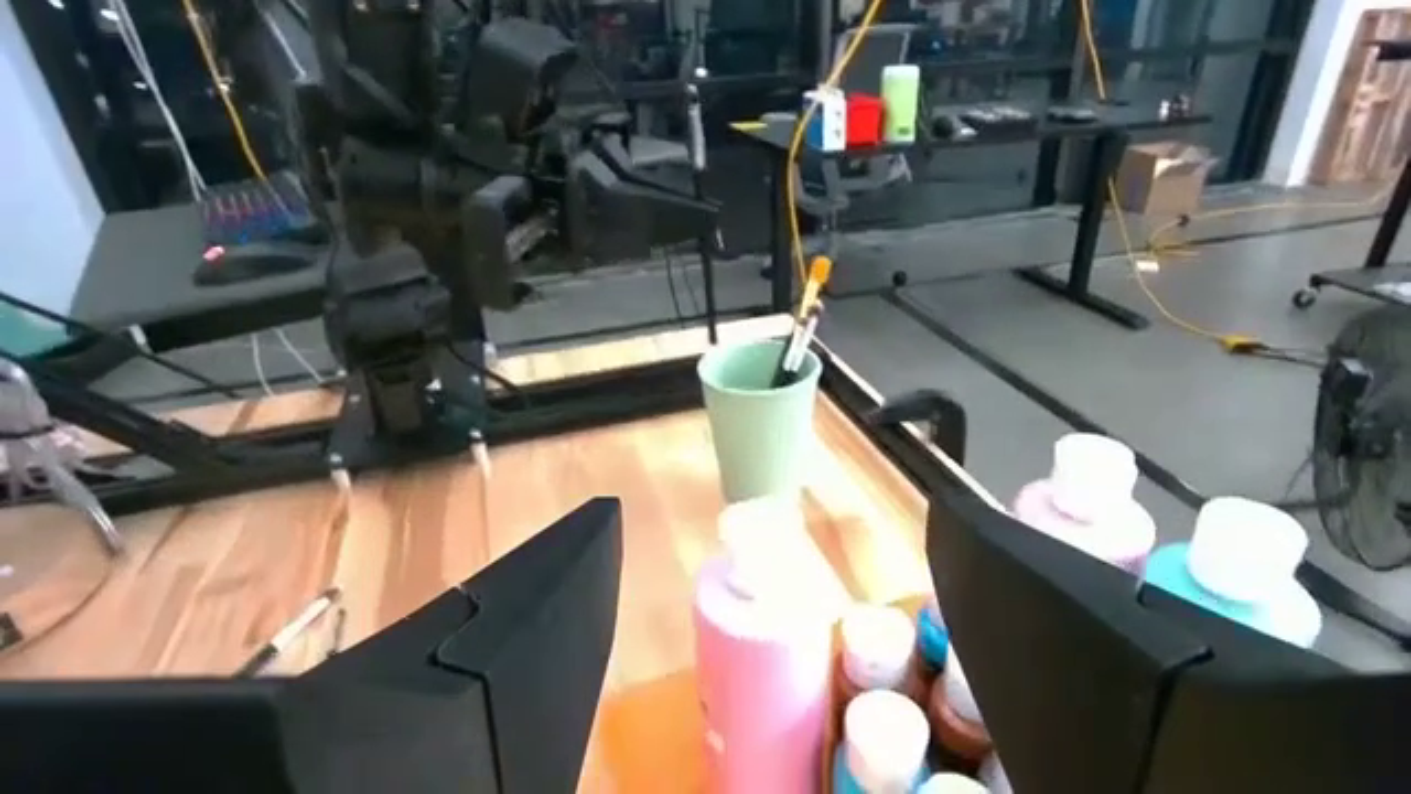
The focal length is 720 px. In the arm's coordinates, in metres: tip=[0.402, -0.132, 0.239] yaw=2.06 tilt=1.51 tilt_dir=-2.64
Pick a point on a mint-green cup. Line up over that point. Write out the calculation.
Mint-green cup: at (761, 420)
Spot straight below the gripper: below the picture
Offset right in the picture ~ 0.006 m
Offset up in the picture ~ 0.322 m
Picture right, in the arm's axes = (cos(yaw), sin(yaw)) = (cos(2.06), sin(2.06)) = (-0.470, 0.883)
Picture up, in the arm's axes = (-sin(yaw), cos(yaw)) = (-0.883, -0.470)
Move = offset right * picture right + offset up * picture up = 0.006 * (-0.470, 0.883) + 0.322 * (-0.883, -0.470) = (-0.287, -0.146) m
New position = tip + move = (0.402, -0.132) + (-0.287, -0.146) = (0.115, -0.278) m
Length of the move = sqrt((-0.287)**2 + (-0.146)**2) = 0.322 m
Lined up before moving (within 0.02 m)? 0.322 >= 0.02, so no
